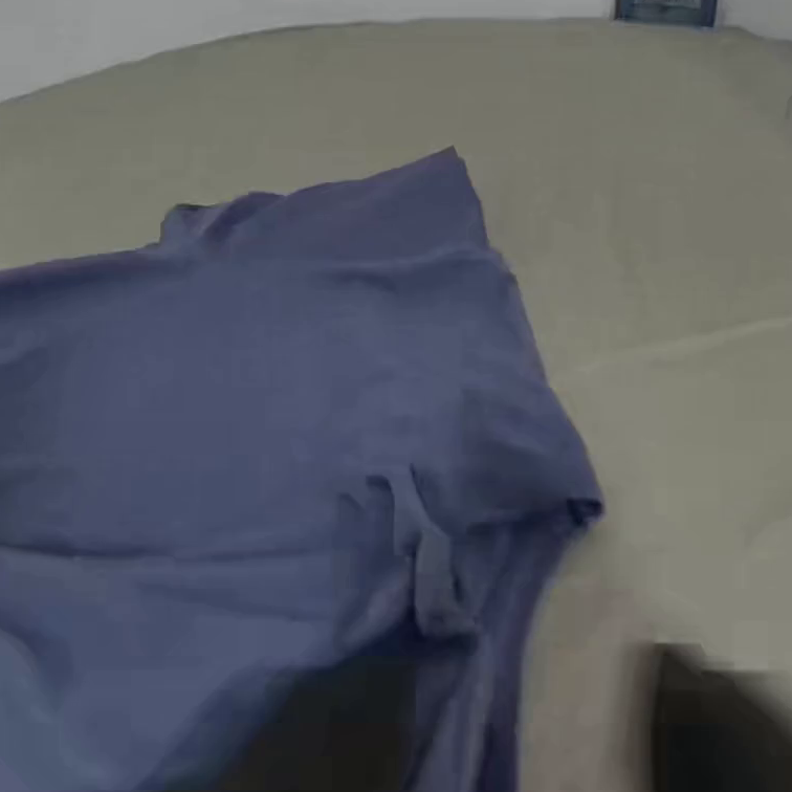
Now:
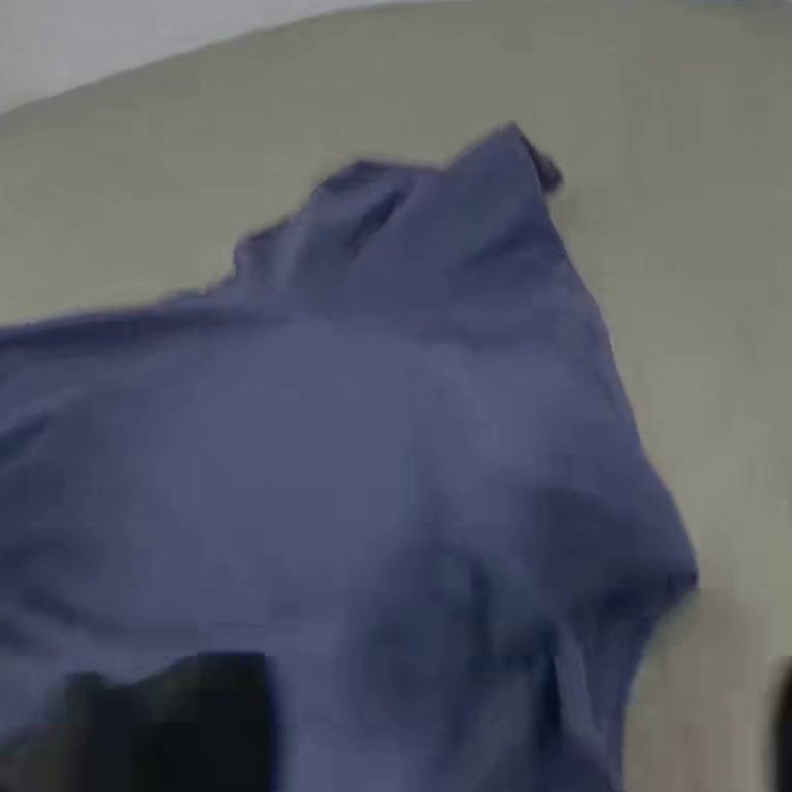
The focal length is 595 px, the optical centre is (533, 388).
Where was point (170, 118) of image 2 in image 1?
[47, 166]
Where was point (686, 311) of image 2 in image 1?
[626, 522]
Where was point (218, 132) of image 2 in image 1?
[86, 192]
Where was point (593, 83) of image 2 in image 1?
[526, 142]
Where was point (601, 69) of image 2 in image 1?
[539, 123]
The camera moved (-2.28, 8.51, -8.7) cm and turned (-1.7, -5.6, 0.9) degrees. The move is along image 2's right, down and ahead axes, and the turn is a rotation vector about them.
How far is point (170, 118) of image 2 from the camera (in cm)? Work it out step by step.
Match in image 1: (47, 166)
Lens distortion: too large to triangulate
Depth ≈ 56.5 cm
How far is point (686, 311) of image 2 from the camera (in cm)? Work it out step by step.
Match in image 1: (626, 522)
Lens distortion: small
Corrected for the turn = (626, 522) rotated by (1.7, 5.6, -0.9) degrees = (688, 504)
Shift in y = 504 - 311 = 193 px
Pixels from centre = 504 - 388 = 116 px
Depth = (focal length * move down - pixels from centre * move ahead) / shift = (595 * 8.51 - 116 * (-8.7)) / 193 = (5063.45 - (-1009.2)) / 193 = 6072.65 / 193 = 31.5 cm
